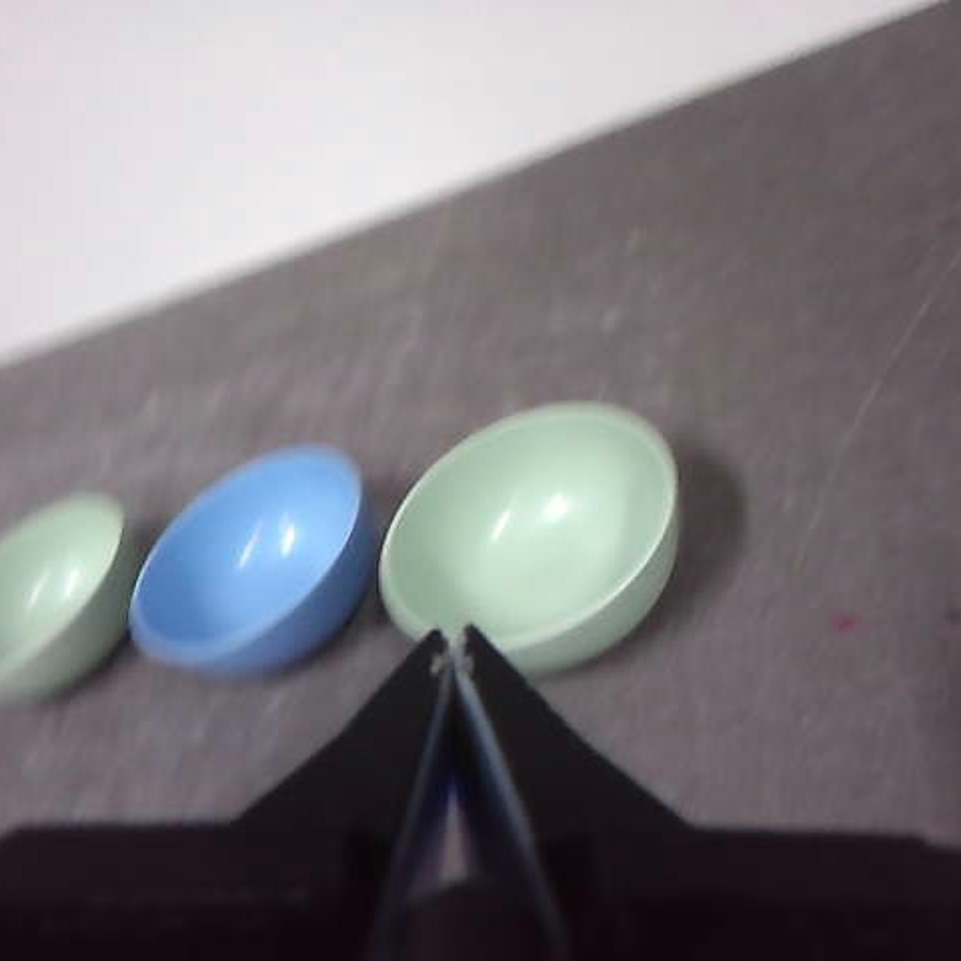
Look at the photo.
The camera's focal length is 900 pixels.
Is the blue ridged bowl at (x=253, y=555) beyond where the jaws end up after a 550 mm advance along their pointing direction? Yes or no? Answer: No.
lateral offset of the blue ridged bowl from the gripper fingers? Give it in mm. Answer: left by 117
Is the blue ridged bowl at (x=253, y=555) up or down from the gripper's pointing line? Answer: down
